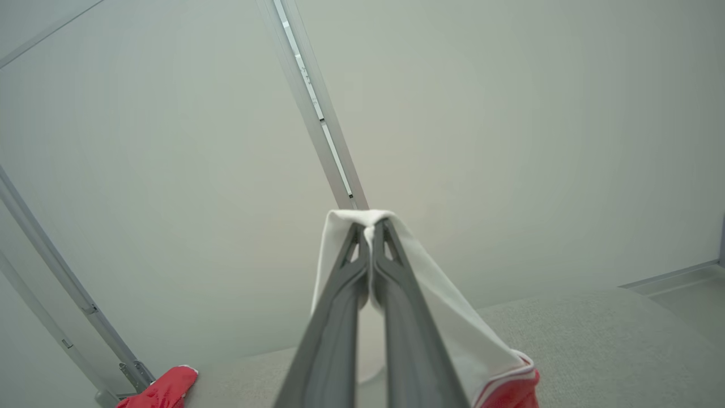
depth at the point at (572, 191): 69.7 cm
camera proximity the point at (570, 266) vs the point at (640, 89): the point at (640, 89)
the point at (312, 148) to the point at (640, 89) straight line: 78.7 cm
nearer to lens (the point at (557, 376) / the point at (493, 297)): the point at (557, 376)
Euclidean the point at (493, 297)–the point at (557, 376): 45.2 cm
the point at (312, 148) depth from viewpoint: 71.5 cm
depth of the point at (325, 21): 62.5 cm
